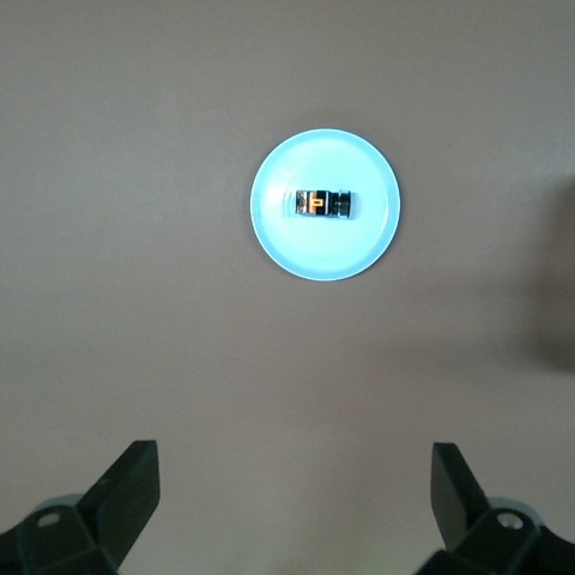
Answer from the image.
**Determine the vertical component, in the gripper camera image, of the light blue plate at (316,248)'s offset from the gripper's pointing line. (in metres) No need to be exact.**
up by 0.08 m

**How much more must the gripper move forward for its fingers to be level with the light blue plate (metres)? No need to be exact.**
around 0.44 m

